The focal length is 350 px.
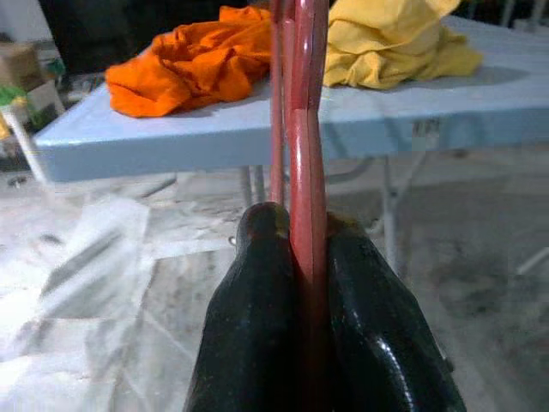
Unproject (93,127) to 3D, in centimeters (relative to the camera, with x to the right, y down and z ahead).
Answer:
(-18.5, -7.6, 34.9)

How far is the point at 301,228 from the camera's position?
0.231 ft

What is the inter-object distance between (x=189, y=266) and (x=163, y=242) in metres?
0.182

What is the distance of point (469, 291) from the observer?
1041mm

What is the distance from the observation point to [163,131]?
333 mm

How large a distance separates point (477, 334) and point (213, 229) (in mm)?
930

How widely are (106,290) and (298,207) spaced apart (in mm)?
1251

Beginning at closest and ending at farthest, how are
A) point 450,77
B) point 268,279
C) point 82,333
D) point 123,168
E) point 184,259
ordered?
point 268,279, point 123,168, point 450,77, point 82,333, point 184,259

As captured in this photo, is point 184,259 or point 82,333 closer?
point 82,333

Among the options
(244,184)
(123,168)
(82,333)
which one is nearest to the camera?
(123,168)

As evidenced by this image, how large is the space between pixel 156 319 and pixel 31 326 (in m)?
0.387

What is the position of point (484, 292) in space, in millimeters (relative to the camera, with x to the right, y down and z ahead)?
(612, 263, 1034)

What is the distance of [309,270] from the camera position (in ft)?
0.221

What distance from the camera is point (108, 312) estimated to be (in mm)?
1076

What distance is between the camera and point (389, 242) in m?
0.886

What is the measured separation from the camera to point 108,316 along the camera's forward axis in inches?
41.88

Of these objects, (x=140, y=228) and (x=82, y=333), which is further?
(x=140, y=228)

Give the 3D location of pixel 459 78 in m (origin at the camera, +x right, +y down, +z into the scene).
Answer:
(0.226, -0.156, 0.436)

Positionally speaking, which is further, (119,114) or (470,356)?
(470,356)

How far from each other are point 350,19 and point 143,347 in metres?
0.948

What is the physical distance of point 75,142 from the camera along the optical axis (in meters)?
0.321

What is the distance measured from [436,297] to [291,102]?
3.592ft

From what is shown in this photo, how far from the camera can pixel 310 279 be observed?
0.220 ft
